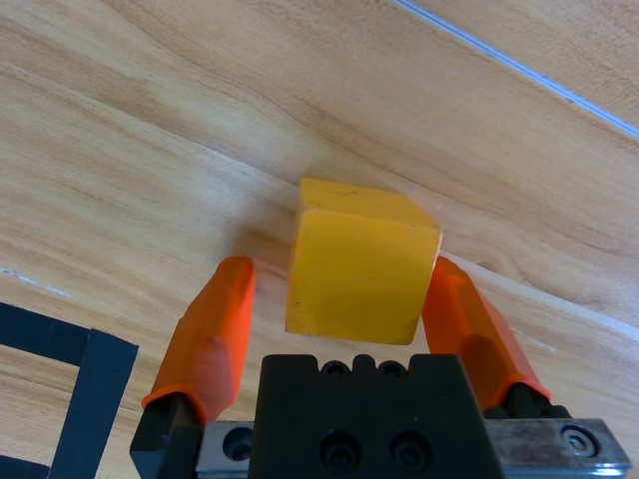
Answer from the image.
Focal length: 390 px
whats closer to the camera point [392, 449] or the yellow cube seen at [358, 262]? Point [392, 449]
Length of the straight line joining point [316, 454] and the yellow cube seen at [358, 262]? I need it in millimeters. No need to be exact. 55mm
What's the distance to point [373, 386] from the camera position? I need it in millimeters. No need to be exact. 75mm
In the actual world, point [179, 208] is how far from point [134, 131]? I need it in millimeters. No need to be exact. 29mm
